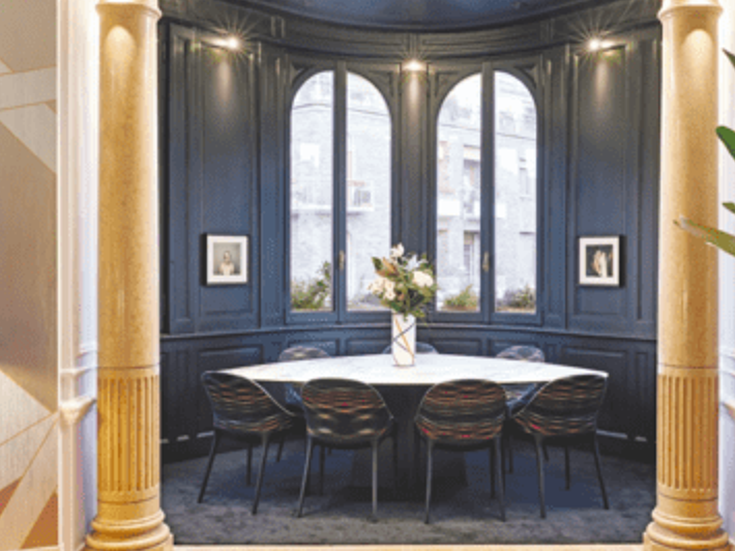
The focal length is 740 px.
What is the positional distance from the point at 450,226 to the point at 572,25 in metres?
2.18

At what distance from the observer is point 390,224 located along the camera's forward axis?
7284 mm

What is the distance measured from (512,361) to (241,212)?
269 cm

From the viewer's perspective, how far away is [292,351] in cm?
594

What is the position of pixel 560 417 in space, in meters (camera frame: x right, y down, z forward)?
(1.21, 0.89, 4.56)

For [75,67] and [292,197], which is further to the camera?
[292,197]

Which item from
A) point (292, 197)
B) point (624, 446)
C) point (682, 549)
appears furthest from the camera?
point (292, 197)

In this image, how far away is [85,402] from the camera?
4014mm

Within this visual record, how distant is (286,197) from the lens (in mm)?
6935

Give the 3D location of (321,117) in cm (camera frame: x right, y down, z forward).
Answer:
(-43, -153, 719)

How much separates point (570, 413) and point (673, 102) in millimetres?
1967

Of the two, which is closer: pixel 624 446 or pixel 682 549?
pixel 682 549

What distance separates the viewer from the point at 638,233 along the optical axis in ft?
19.6

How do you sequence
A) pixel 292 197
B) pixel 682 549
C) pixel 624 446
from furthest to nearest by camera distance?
pixel 292 197
pixel 624 446
pixel 682 549

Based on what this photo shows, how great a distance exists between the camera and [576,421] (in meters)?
4.57

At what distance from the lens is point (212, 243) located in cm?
635

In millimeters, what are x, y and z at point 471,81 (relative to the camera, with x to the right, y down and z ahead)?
(1024, -1906, 7192)

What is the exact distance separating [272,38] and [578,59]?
9.05ft

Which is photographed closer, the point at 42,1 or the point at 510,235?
the point at 42,1

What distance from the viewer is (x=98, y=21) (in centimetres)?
422

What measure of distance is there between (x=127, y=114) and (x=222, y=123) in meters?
2.48

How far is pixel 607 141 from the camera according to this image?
244 inches

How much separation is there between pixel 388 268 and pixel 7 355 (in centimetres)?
242
